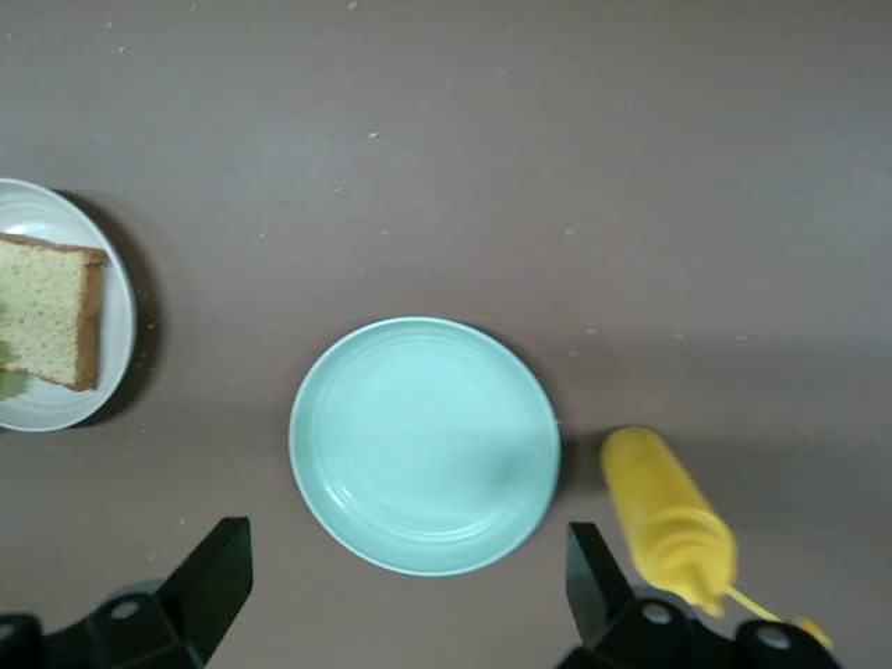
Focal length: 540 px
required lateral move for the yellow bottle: right
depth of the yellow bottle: 26.1 centimeters
